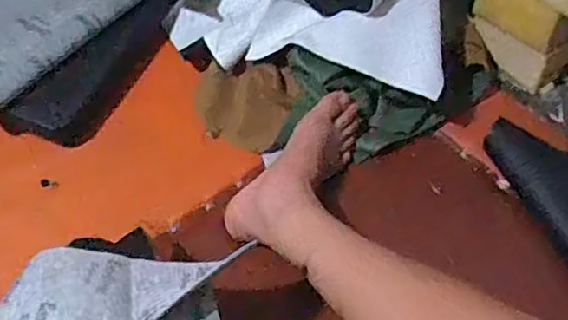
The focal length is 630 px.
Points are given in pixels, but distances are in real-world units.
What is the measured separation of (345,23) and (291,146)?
0.599 ft

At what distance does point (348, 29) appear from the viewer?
33.44 inches

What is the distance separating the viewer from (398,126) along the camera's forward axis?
0.87 meters

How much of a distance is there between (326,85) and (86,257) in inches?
15.42

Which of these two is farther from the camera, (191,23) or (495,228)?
(191,23)

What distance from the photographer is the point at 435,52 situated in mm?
819

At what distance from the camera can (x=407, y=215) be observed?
0.86 meters

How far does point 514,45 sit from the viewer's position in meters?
0.89

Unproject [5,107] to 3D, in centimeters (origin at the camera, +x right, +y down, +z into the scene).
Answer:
(-39.1, -7.3, 85.9)

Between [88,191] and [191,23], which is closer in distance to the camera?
[88,191]

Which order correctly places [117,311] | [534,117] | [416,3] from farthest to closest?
[534,117], [416,3], [117,311]

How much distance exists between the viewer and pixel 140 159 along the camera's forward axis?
2.929ft

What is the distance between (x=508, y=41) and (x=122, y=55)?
0.55 meters

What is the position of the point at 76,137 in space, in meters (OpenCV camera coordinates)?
(-0.301, -0.033, 0.895)

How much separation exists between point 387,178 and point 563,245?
0.746 ft

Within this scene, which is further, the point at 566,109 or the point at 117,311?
the point at 566,109

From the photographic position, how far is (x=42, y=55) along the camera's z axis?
874mm

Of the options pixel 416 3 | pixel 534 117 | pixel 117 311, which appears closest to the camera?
pixel 117 311

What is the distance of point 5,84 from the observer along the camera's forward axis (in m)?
0.85

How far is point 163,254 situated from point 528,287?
0.48 metres

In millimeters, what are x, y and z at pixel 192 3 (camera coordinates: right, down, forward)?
(-150, -252, 1012)

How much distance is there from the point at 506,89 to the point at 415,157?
0.18 meters

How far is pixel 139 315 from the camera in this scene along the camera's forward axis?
0.57 meters
